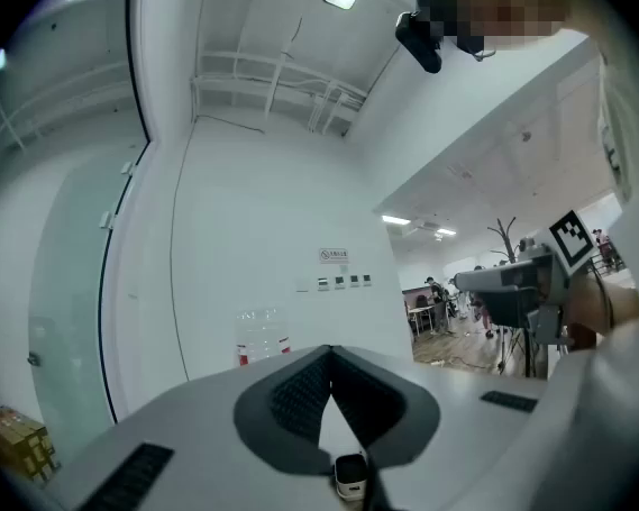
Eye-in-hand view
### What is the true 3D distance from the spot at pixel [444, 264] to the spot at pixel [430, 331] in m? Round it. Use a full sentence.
Taking depth into account, the spot at pixel [444, 264] and the spot at pixel [430, 331] are 2.8 m apart.

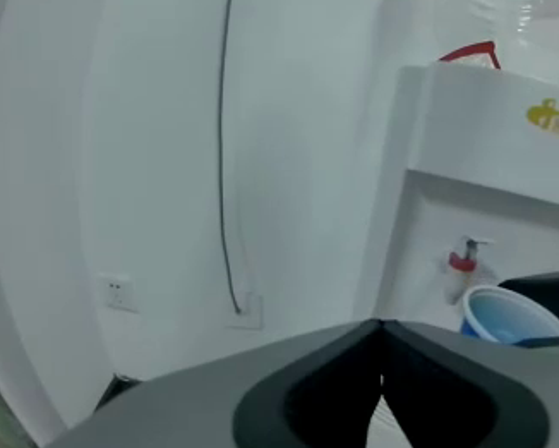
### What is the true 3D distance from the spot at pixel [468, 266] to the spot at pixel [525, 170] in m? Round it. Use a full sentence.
Taking depth into account, the spot at pixel [468, 266] and the spot at pixel [525, 170] are 0.1 m apart.

